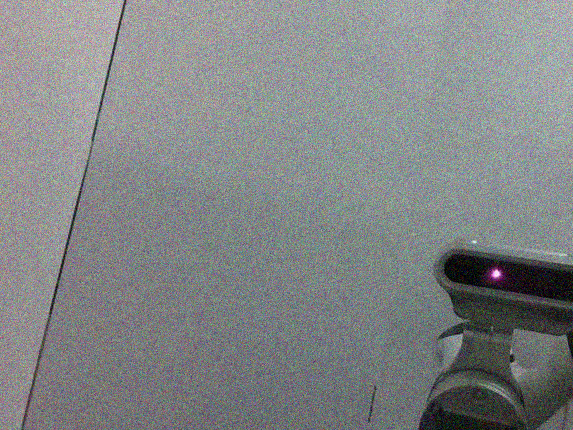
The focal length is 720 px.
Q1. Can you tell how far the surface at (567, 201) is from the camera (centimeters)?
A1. 118.6 cm.

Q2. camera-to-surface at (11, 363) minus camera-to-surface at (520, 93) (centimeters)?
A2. -50.4 cm.

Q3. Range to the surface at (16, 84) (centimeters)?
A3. 69.0 cm.

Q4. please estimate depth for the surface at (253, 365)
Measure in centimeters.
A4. 75.9 cm.

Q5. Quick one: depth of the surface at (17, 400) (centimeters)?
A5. 75.1 cm.

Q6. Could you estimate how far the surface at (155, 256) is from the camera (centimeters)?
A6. 78.2 cm.

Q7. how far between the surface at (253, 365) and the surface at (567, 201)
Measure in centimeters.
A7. 67.8 cm.

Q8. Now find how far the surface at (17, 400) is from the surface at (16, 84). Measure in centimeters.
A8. 31.8 cm.

